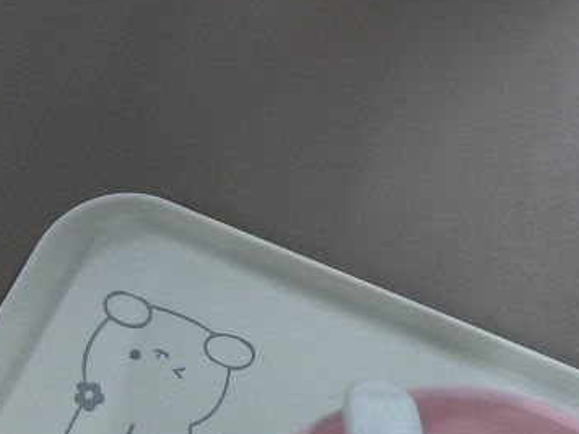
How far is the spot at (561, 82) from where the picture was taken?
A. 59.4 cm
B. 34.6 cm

B

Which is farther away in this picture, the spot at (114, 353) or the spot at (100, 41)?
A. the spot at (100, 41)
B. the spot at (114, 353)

A

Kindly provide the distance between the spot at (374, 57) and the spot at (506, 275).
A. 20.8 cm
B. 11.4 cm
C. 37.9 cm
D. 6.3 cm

B

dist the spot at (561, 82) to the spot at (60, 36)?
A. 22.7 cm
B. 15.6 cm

A

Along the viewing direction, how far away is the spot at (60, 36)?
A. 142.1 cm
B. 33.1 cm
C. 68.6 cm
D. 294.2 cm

B

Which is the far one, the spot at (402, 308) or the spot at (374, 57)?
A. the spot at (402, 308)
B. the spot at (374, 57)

B

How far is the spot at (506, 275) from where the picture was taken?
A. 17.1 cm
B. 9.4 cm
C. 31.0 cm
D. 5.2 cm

C

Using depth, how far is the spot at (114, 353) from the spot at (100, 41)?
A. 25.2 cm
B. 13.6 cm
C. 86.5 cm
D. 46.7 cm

B

